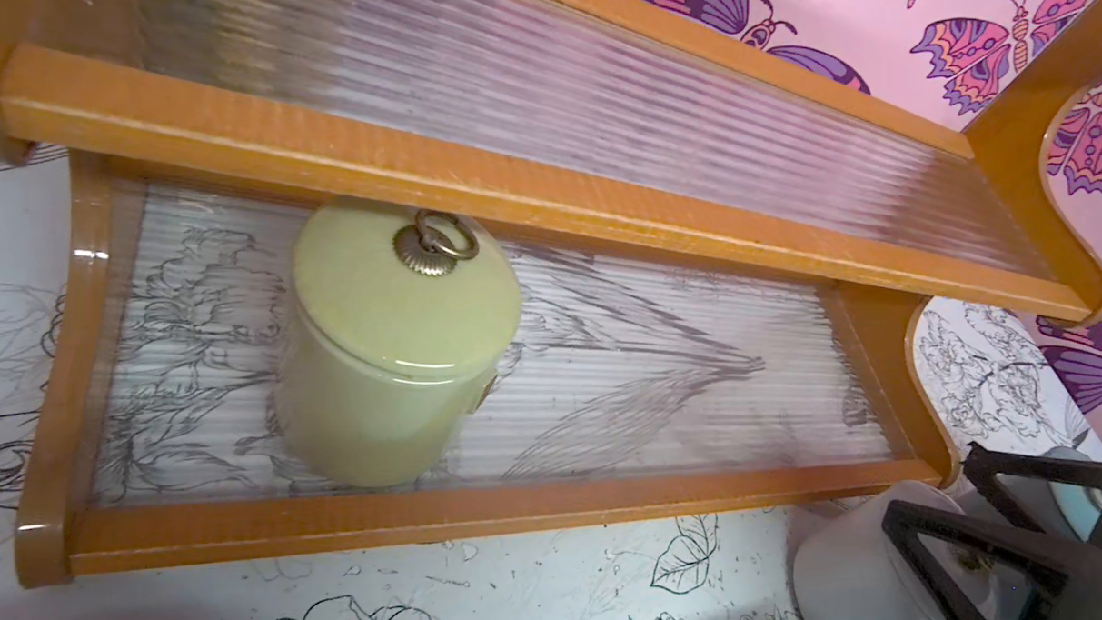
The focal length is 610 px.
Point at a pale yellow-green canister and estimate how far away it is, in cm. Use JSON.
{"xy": [408, 288], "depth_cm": 20.2}
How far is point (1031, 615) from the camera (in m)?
0.230
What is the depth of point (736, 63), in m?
0.308
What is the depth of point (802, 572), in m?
0.343
